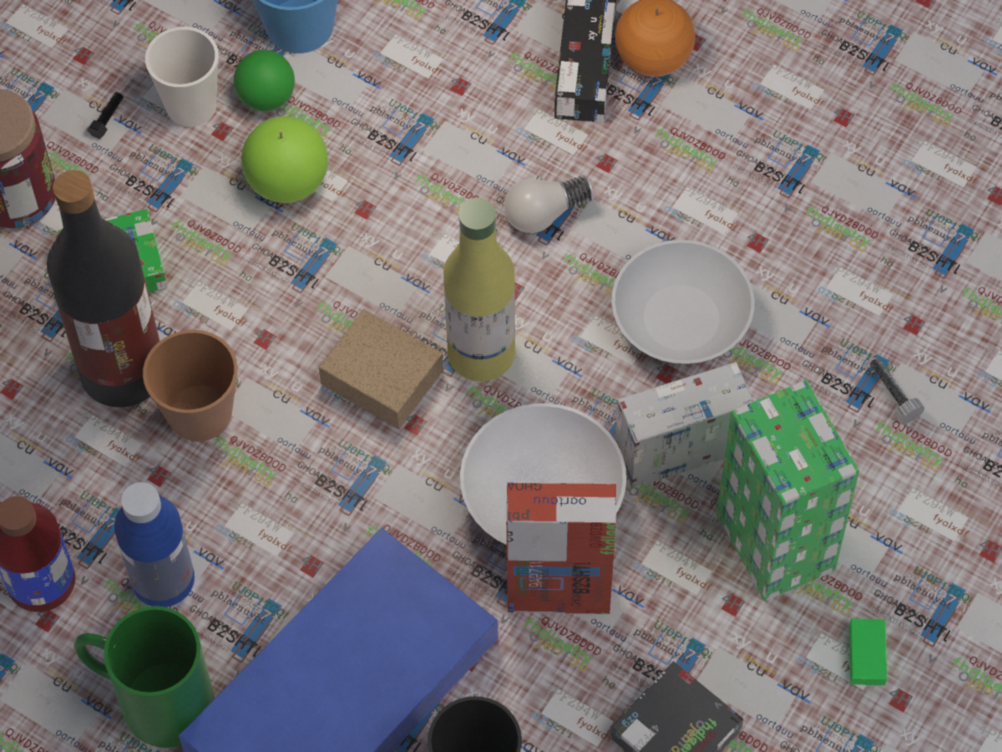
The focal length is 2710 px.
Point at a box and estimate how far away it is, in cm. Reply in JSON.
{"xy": [786, 490], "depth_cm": 212.3}
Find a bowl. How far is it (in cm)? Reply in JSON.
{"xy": [683, 302], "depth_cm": 242.1}
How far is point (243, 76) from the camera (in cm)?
248.6
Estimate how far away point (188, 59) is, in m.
2.508
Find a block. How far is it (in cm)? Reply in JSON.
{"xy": [867, 652], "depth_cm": 224.7}
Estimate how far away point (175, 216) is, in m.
2.472
